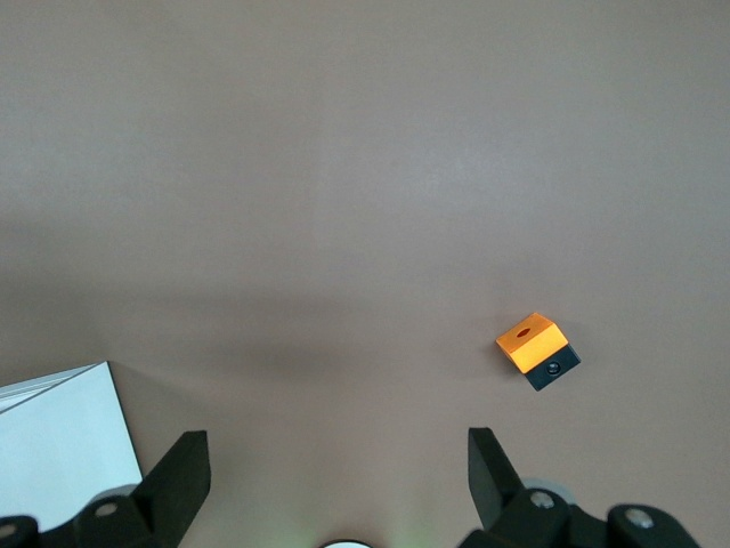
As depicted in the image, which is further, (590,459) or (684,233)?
(590,459)

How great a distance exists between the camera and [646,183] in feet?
2.021

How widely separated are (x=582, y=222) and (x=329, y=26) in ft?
1.467

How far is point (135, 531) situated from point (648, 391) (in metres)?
0.738

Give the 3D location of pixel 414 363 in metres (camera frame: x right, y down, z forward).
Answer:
(0.070, 0.131, 0.659)

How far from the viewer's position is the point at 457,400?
664 mm

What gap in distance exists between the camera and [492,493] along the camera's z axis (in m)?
0.120

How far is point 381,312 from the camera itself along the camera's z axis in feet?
2.136

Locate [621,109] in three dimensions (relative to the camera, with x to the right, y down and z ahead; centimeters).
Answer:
(35.0, -23.0, 60.4)

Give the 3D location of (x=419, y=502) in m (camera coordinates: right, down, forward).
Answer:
(0.080, 0.355, 0.687)

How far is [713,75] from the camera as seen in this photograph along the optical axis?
59.5cm

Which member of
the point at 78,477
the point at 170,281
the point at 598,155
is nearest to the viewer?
the point at 78,477

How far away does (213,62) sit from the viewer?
24.19 inches

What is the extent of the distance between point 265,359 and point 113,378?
241 mm

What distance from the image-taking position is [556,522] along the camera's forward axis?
9.7cm

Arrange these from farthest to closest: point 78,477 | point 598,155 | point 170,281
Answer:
point 170,281
point 598,155
point 78,477

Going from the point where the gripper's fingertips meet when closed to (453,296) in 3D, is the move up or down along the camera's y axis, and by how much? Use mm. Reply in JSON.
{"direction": "up", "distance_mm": 30}

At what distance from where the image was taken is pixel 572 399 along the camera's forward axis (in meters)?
0.658

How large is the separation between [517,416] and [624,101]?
0.475 metres

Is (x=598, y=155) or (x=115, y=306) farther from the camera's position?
(x=115, y=306)

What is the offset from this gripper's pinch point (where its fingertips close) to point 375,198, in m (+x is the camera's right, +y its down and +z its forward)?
(0.022, -0.171, 0.467)

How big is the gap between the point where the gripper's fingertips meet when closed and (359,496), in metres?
0.597

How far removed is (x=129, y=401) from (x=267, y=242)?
333 mm

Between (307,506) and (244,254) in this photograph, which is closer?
(244,254)

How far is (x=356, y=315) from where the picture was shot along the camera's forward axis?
65.3 centimetres

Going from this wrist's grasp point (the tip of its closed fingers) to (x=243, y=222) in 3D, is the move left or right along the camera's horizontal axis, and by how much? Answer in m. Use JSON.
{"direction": "left", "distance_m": 0.170}

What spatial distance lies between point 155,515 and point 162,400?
635mm
